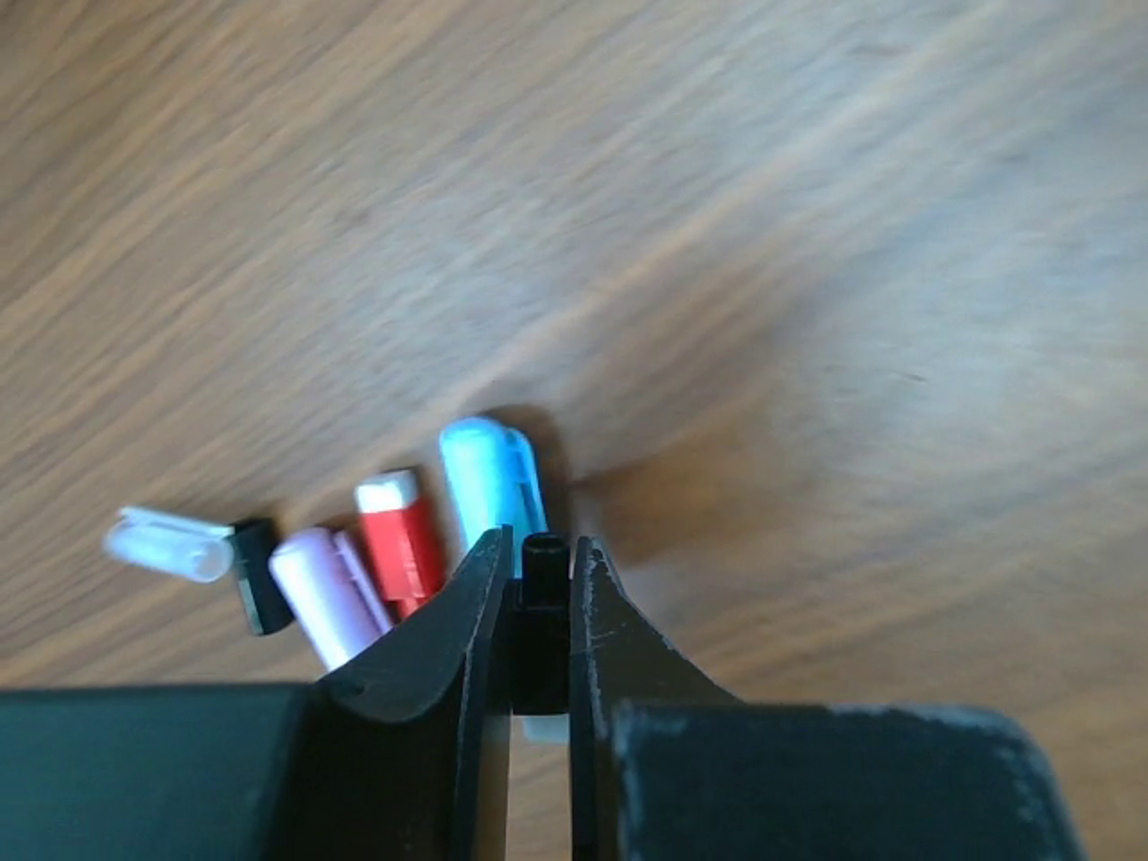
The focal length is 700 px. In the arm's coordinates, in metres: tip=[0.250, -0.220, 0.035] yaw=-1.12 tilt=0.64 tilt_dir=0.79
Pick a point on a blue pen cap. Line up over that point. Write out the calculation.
Blue pen cap: at (488, 458)
Spot straight below the gripper: (546, 551)
Gap right in the picture ≈ -0.015 m
Gap up in the picture ≈ 0.018 m
Picture right, in the arm's axes = (cos(yaw), sin(yaw)) = (cos(-1.12), sin(-1.12)) = (0.436, -0.900)
Picture up, in the arm's axes = (-sin(yaw), cos(yaw)) = (0.900, 0.436)
Move = gap right · picture right + gap up · picture up = -0.015 · (0.436, -0.900) + 0.018 · (0.900, 0.436) = (0.010, 0.021) m
Target = tip + move = (0.250, -0.220) + (0.010, 0.021) = (0.260, -0.199) m
Distance to move = √(0.010² + 0.021²) = 0.023 m
Lined up before the move (within 0.02 m)? 0.023 ≥ 0.02, so no
